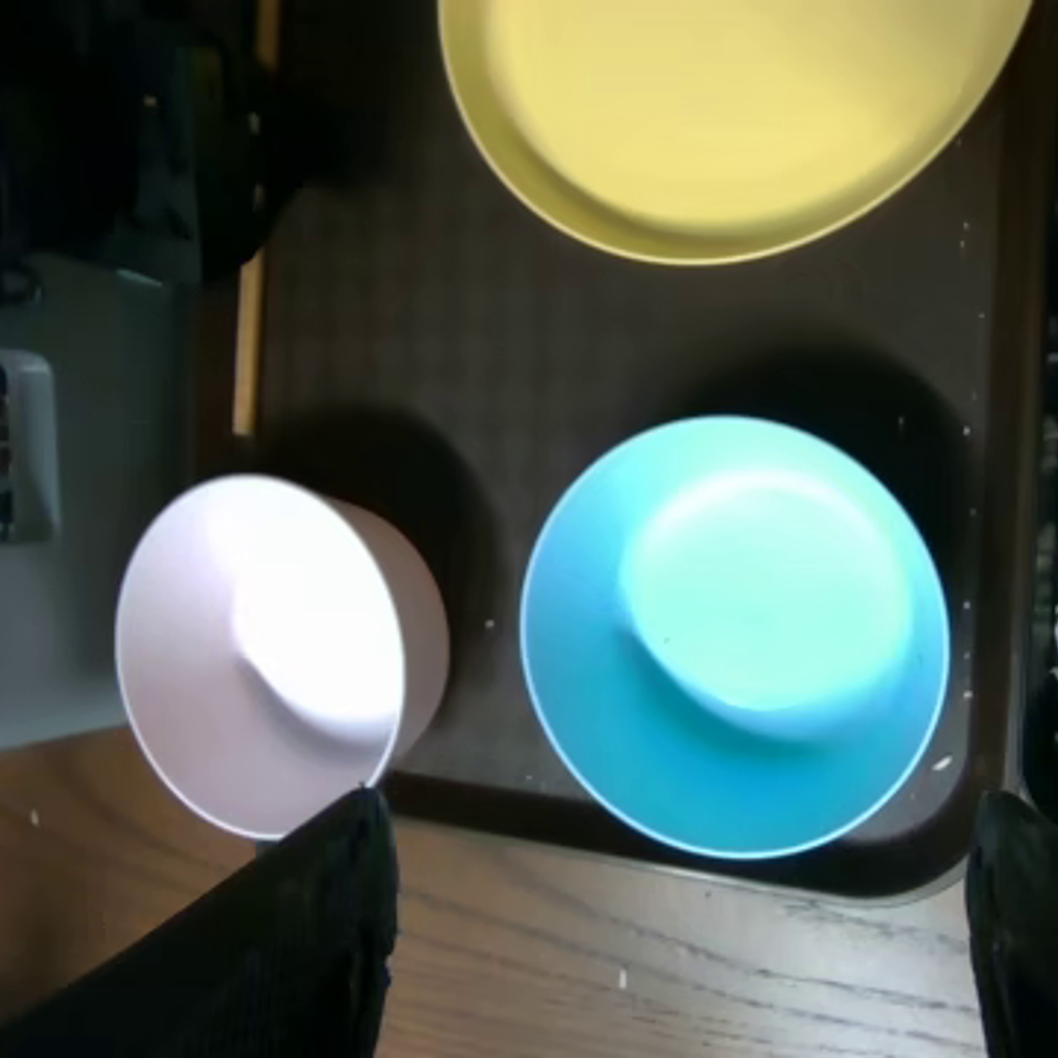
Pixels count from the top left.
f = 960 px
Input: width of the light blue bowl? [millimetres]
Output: 122 mm
